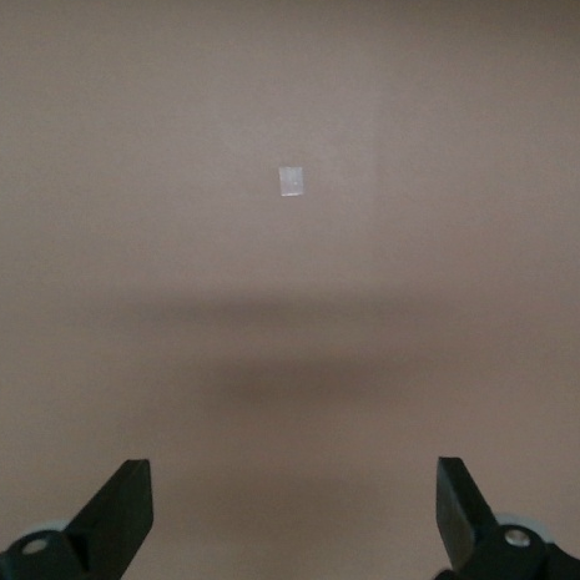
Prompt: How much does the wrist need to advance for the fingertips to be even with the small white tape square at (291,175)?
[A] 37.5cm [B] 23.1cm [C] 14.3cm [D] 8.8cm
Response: [A]

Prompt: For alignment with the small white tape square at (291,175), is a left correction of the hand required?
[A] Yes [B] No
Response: [A]

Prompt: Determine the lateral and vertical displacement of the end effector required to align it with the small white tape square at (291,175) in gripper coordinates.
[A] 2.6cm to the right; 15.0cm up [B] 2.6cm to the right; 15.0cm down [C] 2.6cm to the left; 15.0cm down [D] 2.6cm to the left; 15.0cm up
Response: [D]

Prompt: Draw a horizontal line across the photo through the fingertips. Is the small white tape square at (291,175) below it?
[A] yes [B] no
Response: [B]

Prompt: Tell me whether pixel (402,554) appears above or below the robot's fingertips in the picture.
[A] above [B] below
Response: [B]

